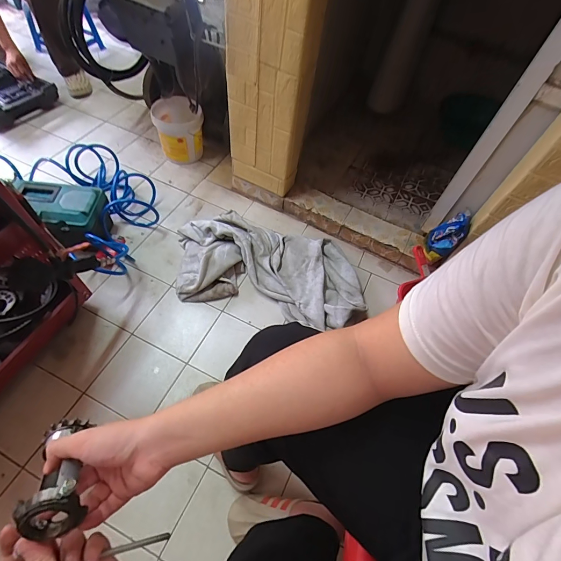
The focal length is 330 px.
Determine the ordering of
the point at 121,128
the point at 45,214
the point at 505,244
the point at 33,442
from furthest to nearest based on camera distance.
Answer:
the point at 121,128
the point at 45,214
the point at 33,442
the point at 505,244

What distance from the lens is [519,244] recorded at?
8.52 inches

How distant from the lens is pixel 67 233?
106.8 centimetres

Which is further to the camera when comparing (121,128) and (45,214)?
(121,128)

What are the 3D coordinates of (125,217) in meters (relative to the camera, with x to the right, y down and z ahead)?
(-0.603, -0.243, 1.272)

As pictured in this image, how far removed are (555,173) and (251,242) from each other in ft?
2.916

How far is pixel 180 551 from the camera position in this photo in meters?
0.754

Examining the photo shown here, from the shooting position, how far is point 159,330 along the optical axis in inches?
41.10

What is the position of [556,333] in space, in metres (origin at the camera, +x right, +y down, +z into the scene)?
(0.162, 0.031, 0.192)

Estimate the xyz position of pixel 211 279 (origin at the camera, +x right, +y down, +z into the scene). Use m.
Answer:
(-0.230, -0.005, 1.100)

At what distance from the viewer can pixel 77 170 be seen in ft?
4.219

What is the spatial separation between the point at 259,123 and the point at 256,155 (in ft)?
0.434

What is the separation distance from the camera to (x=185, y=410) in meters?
0.357

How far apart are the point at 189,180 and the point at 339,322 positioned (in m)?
0.911

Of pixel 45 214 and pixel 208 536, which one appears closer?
pixel 208 536

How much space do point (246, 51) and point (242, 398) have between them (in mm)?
989

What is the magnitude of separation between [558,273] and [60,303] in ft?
3.597

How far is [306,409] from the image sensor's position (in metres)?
0.354

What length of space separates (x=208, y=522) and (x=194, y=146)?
135.0cm

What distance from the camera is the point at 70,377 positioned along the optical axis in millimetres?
945

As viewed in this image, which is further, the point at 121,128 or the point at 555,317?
the point at 121,128

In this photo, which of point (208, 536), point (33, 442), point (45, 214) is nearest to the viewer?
point (208, 536)

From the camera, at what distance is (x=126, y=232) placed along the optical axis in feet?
4.134
